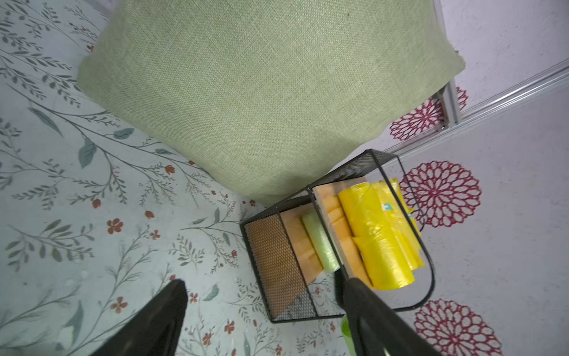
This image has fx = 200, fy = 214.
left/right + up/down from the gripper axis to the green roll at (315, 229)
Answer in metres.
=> right: 0.103 m and down: 0.223 m
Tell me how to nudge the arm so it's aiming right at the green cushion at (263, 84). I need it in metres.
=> left: 0.007 m and up: 0.074 m
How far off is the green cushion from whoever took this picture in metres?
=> 0.211 m
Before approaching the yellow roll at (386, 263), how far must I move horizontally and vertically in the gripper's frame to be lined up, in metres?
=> right: 0.149 m and down: 0.122 m
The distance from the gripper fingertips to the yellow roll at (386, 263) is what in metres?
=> 0.226 m
